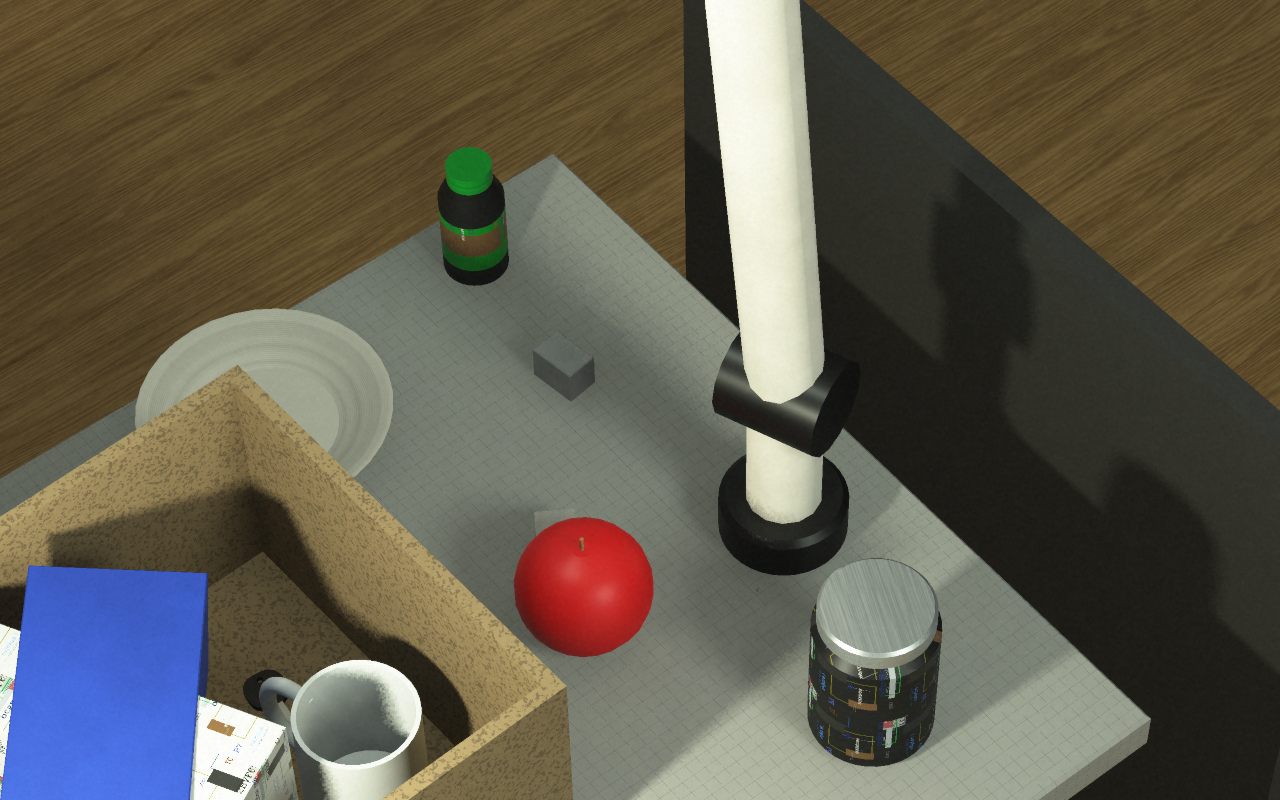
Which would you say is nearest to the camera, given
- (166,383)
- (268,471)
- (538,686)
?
(538,686)

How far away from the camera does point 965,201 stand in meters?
2.218

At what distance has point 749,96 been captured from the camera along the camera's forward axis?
1801mm

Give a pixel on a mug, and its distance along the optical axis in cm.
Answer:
(351, 729), 206.5 cm

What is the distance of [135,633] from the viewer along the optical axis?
76.73 inches

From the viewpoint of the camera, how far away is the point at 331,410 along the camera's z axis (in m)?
2.249

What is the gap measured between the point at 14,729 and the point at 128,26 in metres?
1.544

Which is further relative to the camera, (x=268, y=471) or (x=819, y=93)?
(x=819, y=93)

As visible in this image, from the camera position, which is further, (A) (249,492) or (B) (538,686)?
(A) (249,492)

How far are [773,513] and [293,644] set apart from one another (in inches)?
11.90

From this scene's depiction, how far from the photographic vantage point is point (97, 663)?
1.934 metres

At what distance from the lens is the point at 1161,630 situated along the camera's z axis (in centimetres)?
229.8

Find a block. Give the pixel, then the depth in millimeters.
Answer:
(563, 366), 2239 millimeters

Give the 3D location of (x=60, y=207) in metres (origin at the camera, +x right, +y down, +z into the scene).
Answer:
(-0.527, -0.175, 3.201)

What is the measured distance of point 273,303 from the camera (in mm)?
3126

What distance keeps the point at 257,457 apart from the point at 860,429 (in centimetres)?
57.0

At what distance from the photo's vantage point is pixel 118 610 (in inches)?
77.08

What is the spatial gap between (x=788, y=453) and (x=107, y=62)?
1.399m

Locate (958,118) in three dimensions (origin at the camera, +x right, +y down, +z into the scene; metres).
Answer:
(0.294, -0.260, 3.251)
